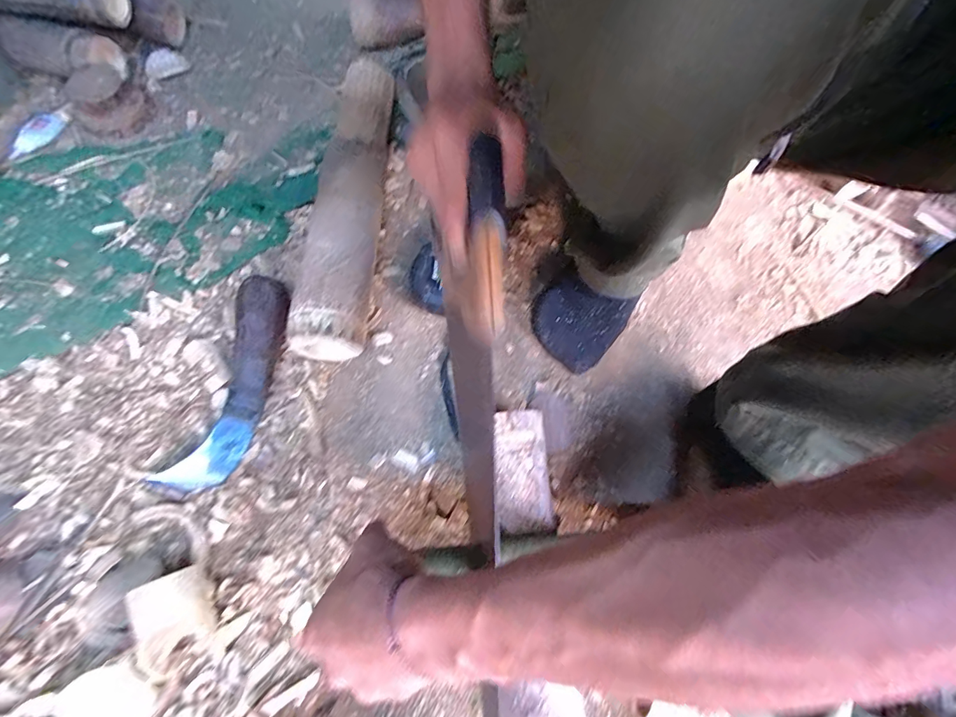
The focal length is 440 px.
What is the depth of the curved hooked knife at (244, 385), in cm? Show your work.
Edges: (284, 283), (181, 495)
Actual size parallel to the image plane ≈ 23.8 cm
Apparent size = √((284 - 181)² + (495 - 283)²) = 236 px
Distance from the camera = focal length · actual size / apparent size = 440 · 23.8 / 236 = 44.4 cm
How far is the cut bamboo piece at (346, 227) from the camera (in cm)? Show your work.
Edges: (373, 60), (321, 361)
Actual size parallel to the image plane ≈ 34.6 cm
Apparent size = √((373 - 321)² + (361 - 60)²) = 305 px
Distance from the camera = focal length · actual size / apparent size = 440 · 34.6 / 305 = 49.9 cm
